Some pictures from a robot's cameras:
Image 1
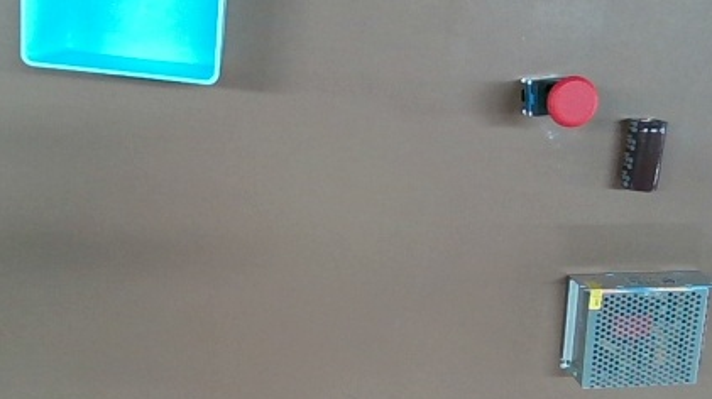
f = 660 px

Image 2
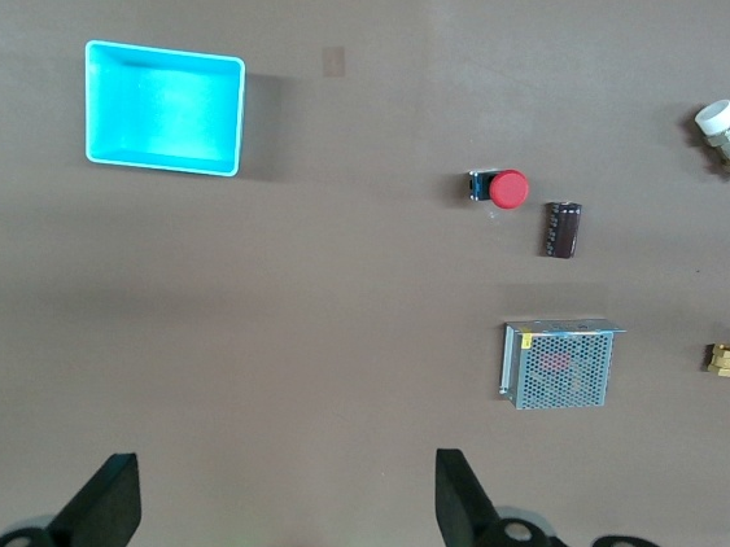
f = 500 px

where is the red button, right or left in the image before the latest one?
Right.
